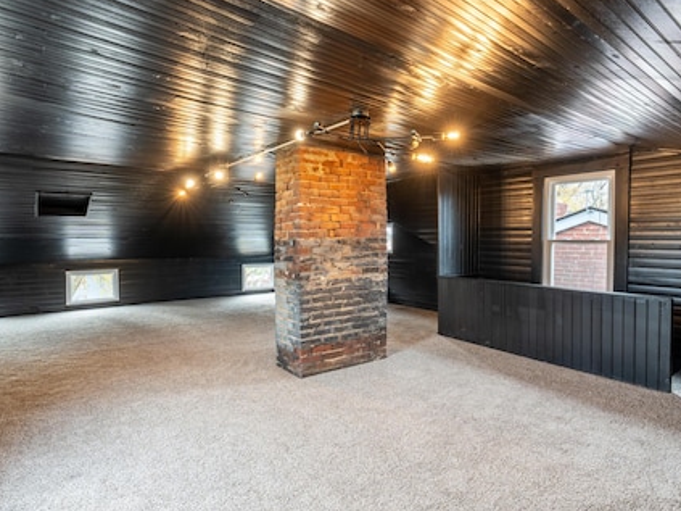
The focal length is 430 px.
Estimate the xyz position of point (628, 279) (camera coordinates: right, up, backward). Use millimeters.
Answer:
(2903, -241, -4343)

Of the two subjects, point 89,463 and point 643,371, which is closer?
point 89,463

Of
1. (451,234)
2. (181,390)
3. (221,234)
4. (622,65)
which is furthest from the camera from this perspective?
(221,234)

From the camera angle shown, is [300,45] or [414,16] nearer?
[414,16]

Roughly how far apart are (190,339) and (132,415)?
2.36 metres

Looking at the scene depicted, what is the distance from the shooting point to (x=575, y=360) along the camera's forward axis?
13.3 ft

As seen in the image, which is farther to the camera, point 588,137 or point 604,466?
point 588,137

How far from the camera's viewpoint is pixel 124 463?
2.39 metres

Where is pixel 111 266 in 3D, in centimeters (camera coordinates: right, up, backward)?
(-420, -20, -801)

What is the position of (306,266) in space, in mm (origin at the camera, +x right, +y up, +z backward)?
(-294, -97, -3802)

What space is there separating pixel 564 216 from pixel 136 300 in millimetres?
7366

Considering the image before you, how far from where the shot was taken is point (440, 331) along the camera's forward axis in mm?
5390

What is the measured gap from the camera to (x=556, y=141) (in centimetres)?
381

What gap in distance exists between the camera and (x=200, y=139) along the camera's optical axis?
3.82 metres

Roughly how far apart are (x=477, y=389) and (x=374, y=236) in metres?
1.65

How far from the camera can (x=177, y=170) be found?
5.63 m

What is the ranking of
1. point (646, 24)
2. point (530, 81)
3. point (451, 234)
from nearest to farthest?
1. point (646, 24)
2. point (530, 81)
3. point (451, 234)

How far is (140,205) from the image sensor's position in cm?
657

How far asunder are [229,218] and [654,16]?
7.05 meters

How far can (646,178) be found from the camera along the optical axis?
4171mm

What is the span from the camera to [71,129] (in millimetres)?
3524

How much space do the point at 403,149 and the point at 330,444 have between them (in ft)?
9.38

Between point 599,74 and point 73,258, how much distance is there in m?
8.17
